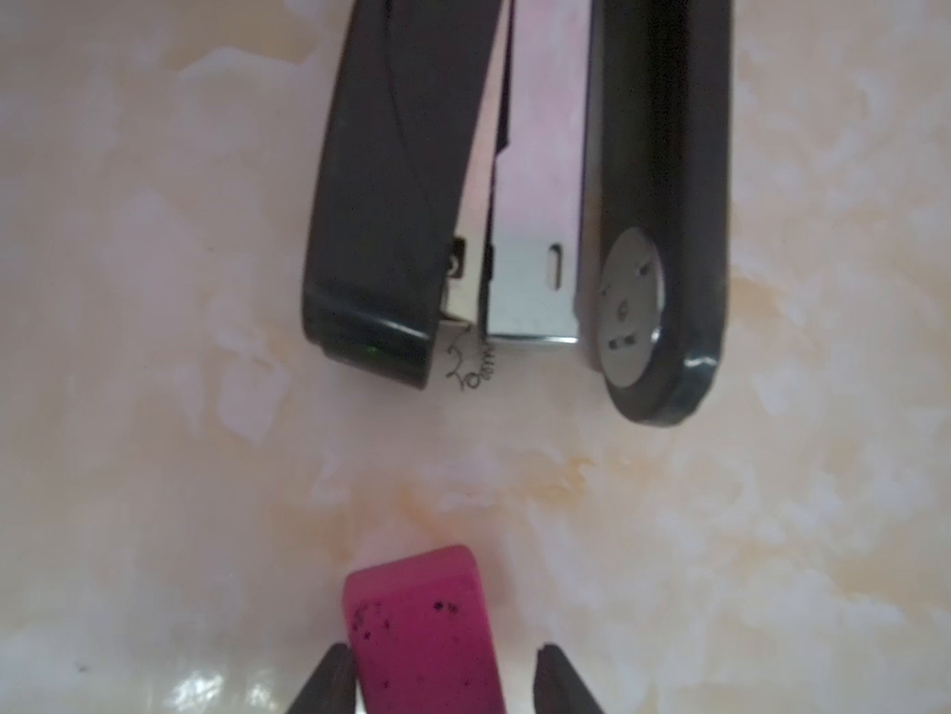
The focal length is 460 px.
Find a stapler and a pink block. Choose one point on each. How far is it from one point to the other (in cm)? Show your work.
Stapler: pixel (391, 213), depth ≈ 7.7 cm
Pink block: pixel (421, 710), depth ≈ 9.5 cm
Gap in the image plane ≈ 8.9 cm
Depth gap = 9.5 − 7.7 = 1.8 cm
Straight-line distance = √(gap in the image plane² + depth gap²) = √(8.9² + 1.8²) = 9.1 cm
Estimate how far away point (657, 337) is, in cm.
8.1
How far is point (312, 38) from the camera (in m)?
0.100
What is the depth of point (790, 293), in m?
0.115
